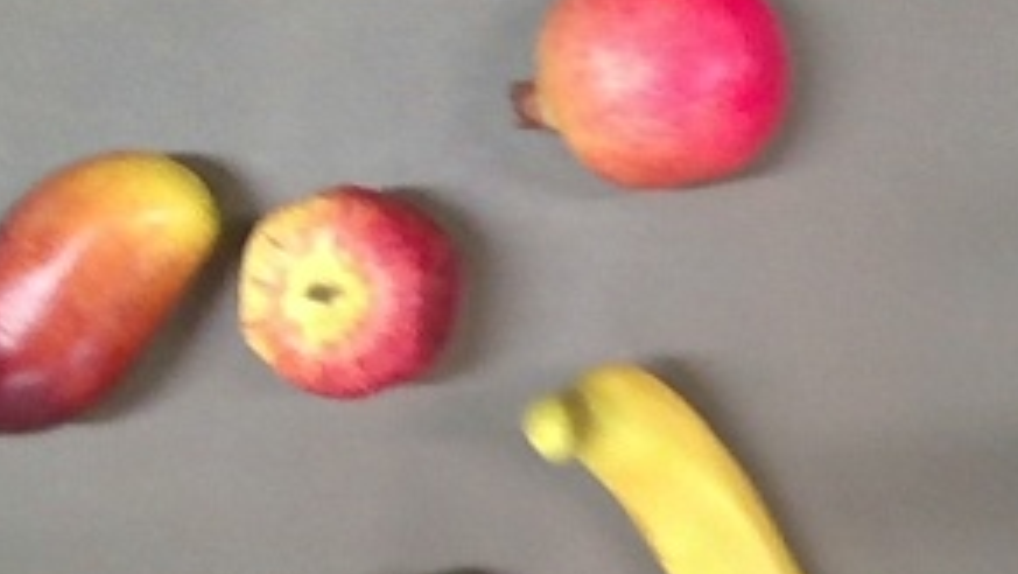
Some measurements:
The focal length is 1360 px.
If the aim is to nudge the apple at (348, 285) so it ends up nearer the banana, should the gripper contact the apple on its left or right side from the camera's perspective?
A. left
B. right
A. left
A curtain is lowered over the photo from its top edge. Which of the apple or the banana gets covered first?
A. the apple
B. the banana
A. the apple
In a NumPy image array indexed as img[row, col] with row 0 at the top, is the row index of the apple smaller than that of the banana?
A. yes
B. no
A. yes
If a spotlight sweeping sideways lit the apple first and then the banana, which way was it moving, left or right?
A. left
B. right
B. right
